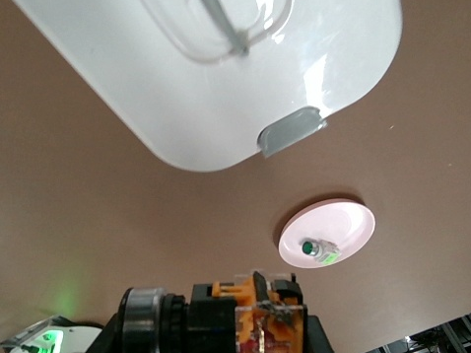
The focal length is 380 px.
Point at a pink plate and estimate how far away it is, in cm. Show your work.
Pixel: (342, 223)
Edges: (279, 248), (373, 217)
Apparent span = √((373 - 279)² + (248 - 217)²) = 99 px
True span ≈ 18.3 cm
Distance from the camera = focal length · true span / apparent span = 380 · 18.3 / 99 = 70.2 cm
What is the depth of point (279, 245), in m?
0.705
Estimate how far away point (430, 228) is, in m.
0.788
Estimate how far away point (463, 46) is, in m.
0.500
